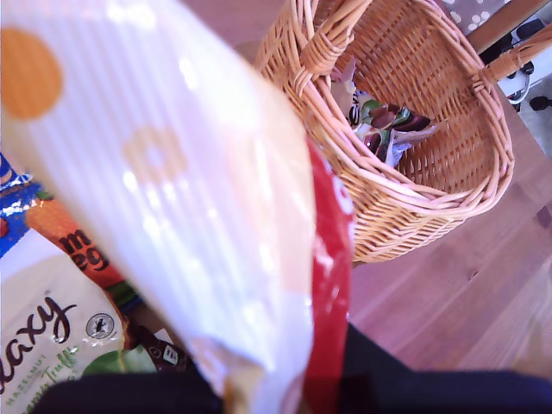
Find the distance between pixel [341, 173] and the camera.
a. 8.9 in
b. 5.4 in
a
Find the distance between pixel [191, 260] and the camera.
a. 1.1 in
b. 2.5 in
b
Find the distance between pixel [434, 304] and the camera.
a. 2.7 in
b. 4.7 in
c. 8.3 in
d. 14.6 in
d
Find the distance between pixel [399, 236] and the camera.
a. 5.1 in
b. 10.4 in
b
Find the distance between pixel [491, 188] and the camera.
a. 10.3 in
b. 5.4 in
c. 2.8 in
a
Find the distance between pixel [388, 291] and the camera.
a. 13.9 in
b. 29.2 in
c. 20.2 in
a
